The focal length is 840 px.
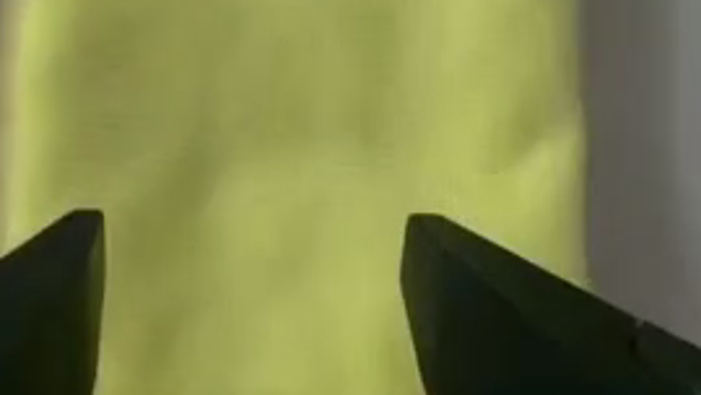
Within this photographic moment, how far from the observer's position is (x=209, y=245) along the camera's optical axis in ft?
0.530

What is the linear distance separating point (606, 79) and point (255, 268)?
0.080 metres

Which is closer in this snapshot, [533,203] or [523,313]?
[523,313]

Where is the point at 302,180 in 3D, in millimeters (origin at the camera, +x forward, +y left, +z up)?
(165, 10, 3)

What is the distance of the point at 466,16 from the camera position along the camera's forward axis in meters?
0.169

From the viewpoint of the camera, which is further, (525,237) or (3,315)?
(525,237)

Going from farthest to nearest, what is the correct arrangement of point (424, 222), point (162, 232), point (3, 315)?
point (162, 232)
point (424, 222)
point (3, 315)

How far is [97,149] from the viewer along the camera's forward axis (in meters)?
0.157

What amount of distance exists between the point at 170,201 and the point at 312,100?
1.34 inches

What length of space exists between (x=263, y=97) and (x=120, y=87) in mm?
28

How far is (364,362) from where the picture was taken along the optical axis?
168 millimetres

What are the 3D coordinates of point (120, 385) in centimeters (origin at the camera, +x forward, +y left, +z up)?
(15.8, 4.3, -3.6)

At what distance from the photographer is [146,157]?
0.158 metres

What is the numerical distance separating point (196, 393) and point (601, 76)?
0.333ft

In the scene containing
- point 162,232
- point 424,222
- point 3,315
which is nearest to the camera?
point 3,315

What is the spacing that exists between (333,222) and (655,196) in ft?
0.211

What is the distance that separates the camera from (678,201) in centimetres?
18.1

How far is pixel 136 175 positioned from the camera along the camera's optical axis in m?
0.158

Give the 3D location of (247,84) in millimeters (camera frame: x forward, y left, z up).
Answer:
(162, 20, 22)

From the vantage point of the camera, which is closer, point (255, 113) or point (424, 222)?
point (424, 222)

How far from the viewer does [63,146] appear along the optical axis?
0.156m

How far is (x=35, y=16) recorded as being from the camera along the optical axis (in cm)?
15.6

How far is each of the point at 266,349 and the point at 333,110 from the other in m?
0.048
